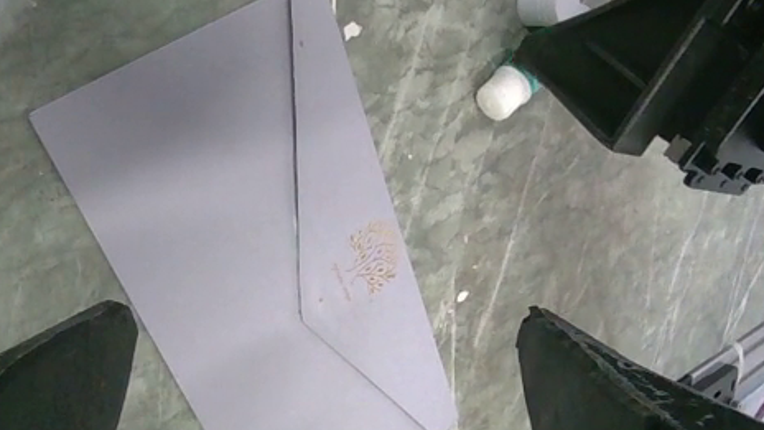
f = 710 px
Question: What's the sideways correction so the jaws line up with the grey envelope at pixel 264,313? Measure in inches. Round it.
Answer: left 1 inch

